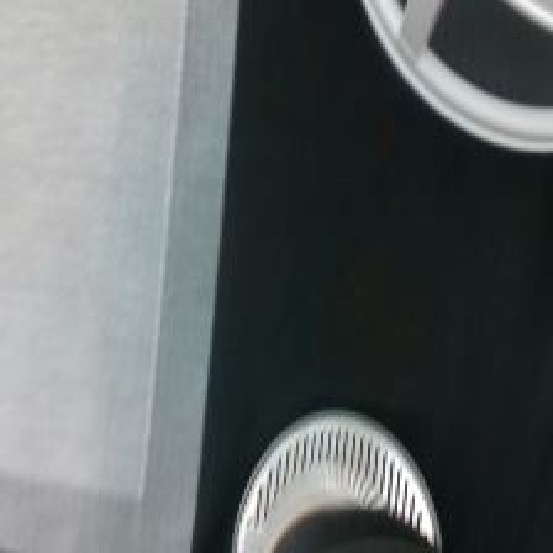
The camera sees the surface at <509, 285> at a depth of 46.2 centimetres.
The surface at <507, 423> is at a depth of 45.7 centimetres.
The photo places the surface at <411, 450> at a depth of 45.8 centimetres.
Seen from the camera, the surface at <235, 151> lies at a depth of 47.4 centimetres.
